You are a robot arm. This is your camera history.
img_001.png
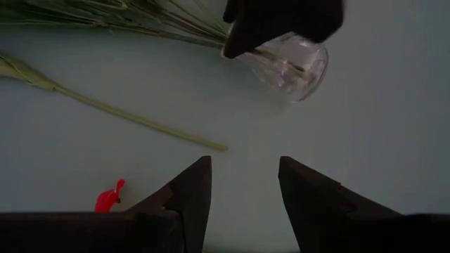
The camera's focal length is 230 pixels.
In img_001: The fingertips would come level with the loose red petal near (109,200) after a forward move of 2.7 inches.
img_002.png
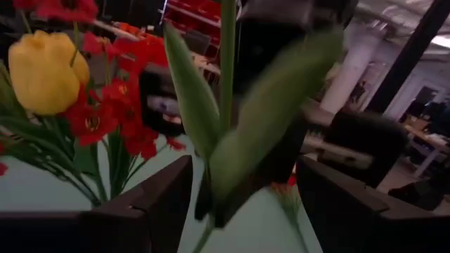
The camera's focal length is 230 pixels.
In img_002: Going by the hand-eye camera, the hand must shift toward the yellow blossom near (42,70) up.
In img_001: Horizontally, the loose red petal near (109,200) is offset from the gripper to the left.
